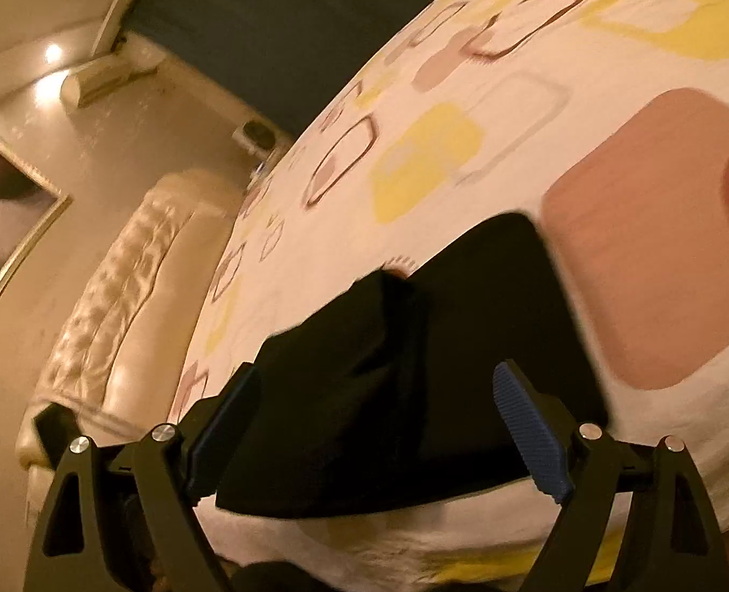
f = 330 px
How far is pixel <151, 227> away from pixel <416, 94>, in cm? 154.2 cm
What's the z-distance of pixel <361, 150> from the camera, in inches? 24.9 in
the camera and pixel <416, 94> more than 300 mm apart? yes
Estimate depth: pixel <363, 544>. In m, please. 0.218 m
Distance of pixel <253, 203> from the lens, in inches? 63.7 in
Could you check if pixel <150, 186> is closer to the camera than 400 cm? yes
